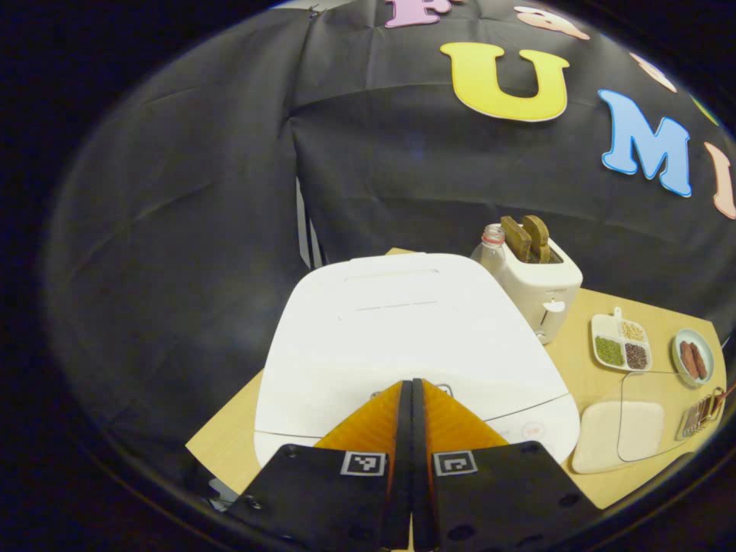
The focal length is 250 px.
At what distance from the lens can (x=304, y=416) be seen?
0.485 ft

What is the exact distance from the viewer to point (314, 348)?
209 mm

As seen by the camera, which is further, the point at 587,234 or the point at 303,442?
the point at 587,234

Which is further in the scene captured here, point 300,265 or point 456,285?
point 300,265

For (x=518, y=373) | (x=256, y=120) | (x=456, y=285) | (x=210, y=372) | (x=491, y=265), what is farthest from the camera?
(x=210, y=372)

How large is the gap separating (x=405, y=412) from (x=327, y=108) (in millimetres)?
881

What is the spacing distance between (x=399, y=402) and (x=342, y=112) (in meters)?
0.836

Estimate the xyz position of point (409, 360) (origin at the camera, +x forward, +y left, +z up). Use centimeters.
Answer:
(18.6, -3.2, -7.8)

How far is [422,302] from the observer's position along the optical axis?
24.4cm

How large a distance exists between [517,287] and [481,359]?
0.214 metres

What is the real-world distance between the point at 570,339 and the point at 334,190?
0.816 meters

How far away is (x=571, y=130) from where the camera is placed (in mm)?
351

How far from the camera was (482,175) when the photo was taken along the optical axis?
21.73 inches

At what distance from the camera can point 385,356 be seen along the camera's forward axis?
194 millimetres

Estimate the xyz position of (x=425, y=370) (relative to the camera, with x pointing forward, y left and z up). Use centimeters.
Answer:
(17.4, -4.3, -8.4)

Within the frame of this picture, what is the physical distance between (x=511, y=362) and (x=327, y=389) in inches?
5.86

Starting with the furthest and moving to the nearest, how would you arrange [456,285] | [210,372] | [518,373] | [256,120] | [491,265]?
[210,372]
[256,120]
[491,265]
[456,285]
[518,373]

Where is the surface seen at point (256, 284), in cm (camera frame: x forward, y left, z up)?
(79.1, 39.1, -3.2)

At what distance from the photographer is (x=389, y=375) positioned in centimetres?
17.6

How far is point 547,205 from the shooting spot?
50.2 cm

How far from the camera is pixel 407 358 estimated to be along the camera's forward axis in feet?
0.617

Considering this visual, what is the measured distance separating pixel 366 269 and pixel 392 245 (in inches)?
19.84
